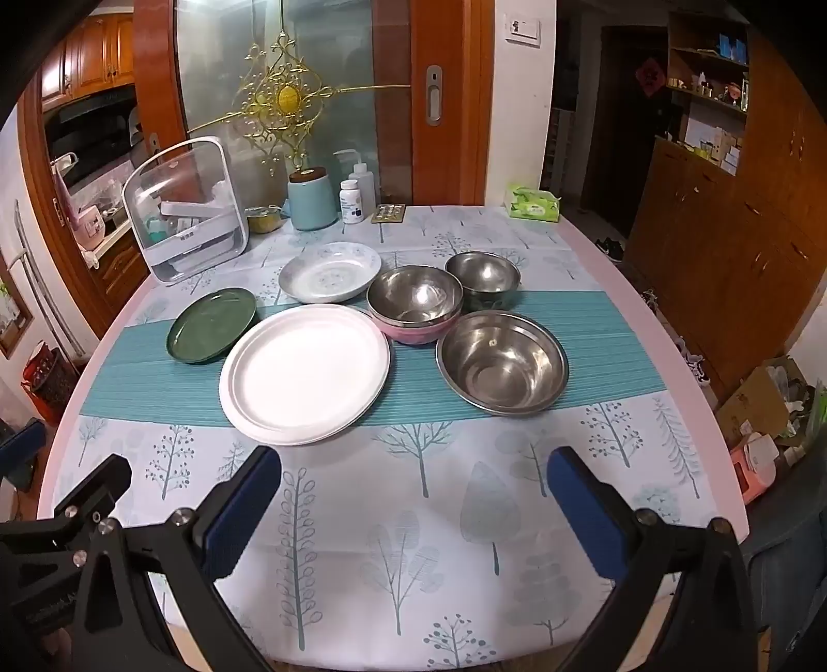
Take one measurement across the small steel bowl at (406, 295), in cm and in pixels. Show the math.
Physical size ~ 12.2 cm
Edge pixels: (366, 296), (462, 296)
Size in the image = 462 - 366 = 96 px
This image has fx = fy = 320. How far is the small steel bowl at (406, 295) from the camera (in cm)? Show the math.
Depth = focal length * physical size / size in the image = 320 * 12.2 / 96 = 40.7 cm
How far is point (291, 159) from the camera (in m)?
0.654
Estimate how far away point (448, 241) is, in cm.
61.5
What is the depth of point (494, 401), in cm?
35.6
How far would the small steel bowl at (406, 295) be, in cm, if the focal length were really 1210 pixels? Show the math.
Depth = focal length * physical size / size in the image = 1210 * 12.2 / 96 = 153.8 cm
